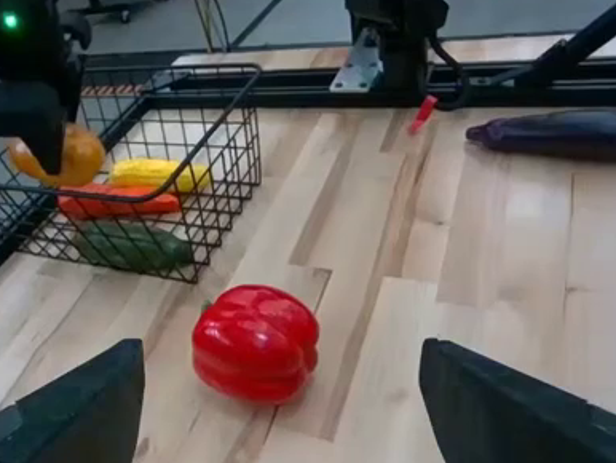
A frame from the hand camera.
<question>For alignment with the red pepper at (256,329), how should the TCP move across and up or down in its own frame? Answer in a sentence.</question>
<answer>It's 1 millimeter right and 96 millimeters down in the gripper's frame.</answer>
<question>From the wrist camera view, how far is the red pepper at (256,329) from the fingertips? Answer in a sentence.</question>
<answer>From the end effector fingertips to the red pepper at (256,329) it is 228 millimeters.</answer>
